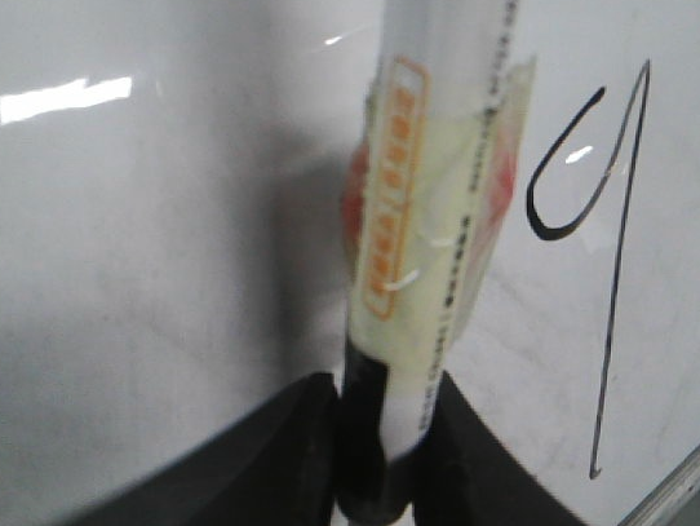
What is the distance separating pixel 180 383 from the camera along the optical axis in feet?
0.333

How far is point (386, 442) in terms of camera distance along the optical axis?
0.301 feet

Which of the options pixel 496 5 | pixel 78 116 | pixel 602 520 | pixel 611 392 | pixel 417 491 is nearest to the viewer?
pixel 496 5

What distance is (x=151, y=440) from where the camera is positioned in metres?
0.102

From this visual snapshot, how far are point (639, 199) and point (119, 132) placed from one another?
0.445ft

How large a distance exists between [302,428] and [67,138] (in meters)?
0.050

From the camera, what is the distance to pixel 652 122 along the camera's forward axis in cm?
16.0

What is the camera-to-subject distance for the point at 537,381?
0.166 m

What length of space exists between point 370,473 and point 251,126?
0.178ft

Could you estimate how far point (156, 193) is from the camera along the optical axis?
0.091 meters

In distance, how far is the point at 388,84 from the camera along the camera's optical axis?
66 millimetres

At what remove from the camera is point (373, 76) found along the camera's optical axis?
0.105m

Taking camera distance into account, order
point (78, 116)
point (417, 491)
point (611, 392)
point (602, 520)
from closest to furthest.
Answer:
point (78, 116) → point (417, 491) → point (611, 392) → point (602, 520)

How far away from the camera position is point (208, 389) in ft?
0.344

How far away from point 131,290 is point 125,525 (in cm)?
3.8

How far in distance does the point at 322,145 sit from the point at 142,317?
0.126 ft

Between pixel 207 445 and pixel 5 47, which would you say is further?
pixel 207 445

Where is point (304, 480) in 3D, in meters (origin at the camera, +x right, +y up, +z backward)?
(-0.006, -0.029, -0.087)

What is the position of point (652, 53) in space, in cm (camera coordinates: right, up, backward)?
(7.3, 5.0, -15.0)

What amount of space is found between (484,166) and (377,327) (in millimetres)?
25

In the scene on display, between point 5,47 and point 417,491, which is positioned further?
point 417,491

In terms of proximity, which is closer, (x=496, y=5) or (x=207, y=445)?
(x=496, y=5)

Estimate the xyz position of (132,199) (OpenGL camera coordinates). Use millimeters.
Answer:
(-30, 9, -89)
